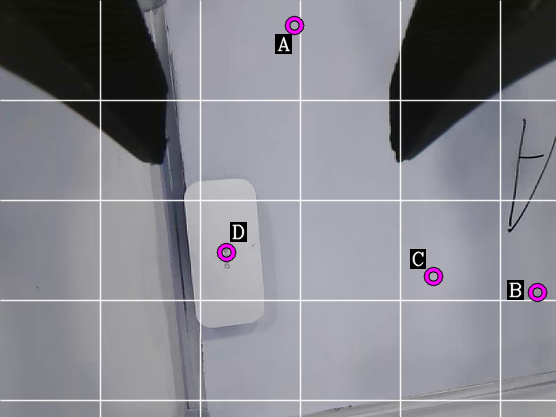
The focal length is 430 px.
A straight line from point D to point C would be 222 millimeters long.
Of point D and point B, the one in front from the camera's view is point D.
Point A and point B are 384 millimeters apart.
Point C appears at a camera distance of 451 millimeters.
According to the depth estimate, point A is 393 millimeters from the camera.
